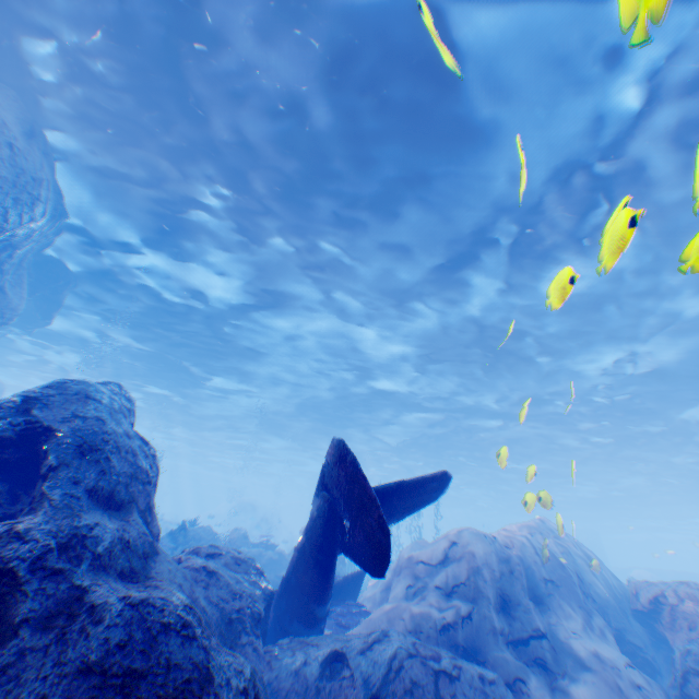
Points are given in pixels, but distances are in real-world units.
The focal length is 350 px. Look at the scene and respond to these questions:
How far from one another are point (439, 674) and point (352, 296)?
1257cm

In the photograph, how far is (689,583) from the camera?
9.70 m

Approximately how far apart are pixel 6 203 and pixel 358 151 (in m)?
9.31

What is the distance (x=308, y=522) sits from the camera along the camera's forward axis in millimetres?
6324

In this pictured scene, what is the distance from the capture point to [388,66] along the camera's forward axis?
823 cm

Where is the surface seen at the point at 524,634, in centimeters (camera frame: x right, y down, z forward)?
(396, 642, 789)

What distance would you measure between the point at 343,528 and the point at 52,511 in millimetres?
3640

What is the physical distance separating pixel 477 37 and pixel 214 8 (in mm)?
5842

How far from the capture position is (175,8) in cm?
786

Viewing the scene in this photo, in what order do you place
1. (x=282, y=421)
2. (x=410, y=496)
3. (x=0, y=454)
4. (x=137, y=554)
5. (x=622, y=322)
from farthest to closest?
(x=282, y=421), (x=622, y=322), (x=410, y=496), (x=0, y=454), (x=137, y=554)

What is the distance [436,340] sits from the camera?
17531 mm

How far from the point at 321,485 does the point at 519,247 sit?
1062 cm

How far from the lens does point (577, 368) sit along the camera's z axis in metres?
18.0

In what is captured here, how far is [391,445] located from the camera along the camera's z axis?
33.4 metres

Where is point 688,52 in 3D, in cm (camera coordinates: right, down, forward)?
(711, -622, 733)

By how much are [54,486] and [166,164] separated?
1059 centimetres

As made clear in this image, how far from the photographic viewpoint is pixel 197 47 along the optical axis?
843cm

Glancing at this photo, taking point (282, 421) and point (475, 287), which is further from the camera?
point (282, 421)

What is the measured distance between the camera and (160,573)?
174 inches

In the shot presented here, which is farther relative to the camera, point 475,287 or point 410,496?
point 475,287

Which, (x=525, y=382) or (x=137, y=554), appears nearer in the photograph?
(x=137, y=554)

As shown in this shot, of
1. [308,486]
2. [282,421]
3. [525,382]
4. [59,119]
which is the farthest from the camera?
[308,486]

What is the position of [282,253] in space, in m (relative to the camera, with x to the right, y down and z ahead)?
(-2.67, -3.80, 13.91)
